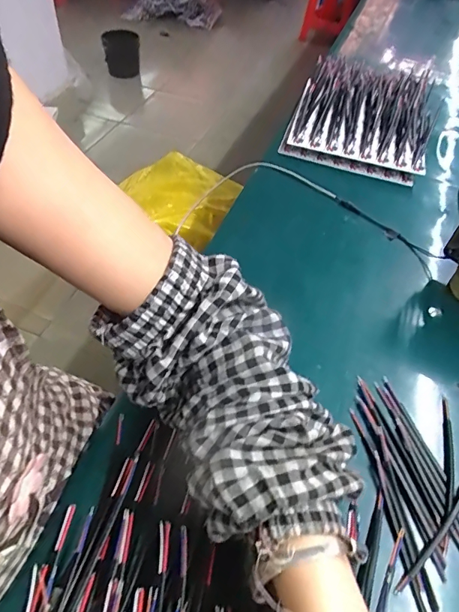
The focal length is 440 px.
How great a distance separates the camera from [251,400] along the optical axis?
0.828 feet

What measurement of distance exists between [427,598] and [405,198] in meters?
0.486

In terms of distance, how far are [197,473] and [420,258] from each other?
1.391ft

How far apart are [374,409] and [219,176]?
0.789 m

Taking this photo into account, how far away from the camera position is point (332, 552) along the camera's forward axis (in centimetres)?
21.9

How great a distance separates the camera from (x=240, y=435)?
0.242 m

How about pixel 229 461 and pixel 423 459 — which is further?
pixel 423 459

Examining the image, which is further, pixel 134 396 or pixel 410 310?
pixel 410 310

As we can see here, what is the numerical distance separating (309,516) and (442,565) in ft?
0.570

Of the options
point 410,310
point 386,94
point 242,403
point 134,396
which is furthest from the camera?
point 386,94

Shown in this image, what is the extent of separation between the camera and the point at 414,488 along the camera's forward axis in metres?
0.361

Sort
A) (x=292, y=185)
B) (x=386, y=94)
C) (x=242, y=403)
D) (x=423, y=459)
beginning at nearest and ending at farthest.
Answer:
(x=242, y=403) < (x=423, y=459) < (x=292, y=185) < (x=386, y=94)

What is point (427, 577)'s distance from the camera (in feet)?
1.041

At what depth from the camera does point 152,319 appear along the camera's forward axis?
10.24 inches

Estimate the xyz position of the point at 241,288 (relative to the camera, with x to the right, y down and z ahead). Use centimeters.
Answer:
(0.7, -1.1, 26.8)

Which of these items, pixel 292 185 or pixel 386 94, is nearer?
pixel 292 185

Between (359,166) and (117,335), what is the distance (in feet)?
1.678

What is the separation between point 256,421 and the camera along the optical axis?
0.247 meters

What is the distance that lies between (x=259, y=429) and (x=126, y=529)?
0.420ft

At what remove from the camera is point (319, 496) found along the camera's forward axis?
0.221m

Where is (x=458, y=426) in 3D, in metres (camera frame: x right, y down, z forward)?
(0.207, 0.109, 0.400)

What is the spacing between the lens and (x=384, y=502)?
352 mm

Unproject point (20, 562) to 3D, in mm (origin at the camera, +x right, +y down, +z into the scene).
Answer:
(-146, 179, 310)
